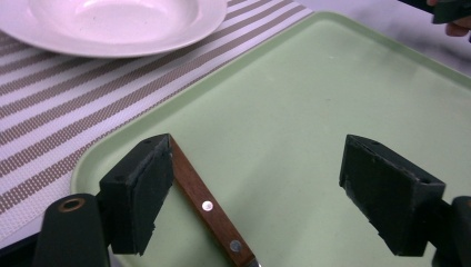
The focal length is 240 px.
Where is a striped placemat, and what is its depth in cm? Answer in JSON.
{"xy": [72, 97], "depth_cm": 19.1}
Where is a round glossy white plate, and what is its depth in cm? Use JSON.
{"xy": [87, 28], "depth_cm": 23.7}
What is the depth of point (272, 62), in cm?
25.8
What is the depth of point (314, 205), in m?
0.168
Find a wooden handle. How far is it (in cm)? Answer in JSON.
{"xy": [204, 204], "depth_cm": 14.6}
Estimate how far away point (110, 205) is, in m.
0.066
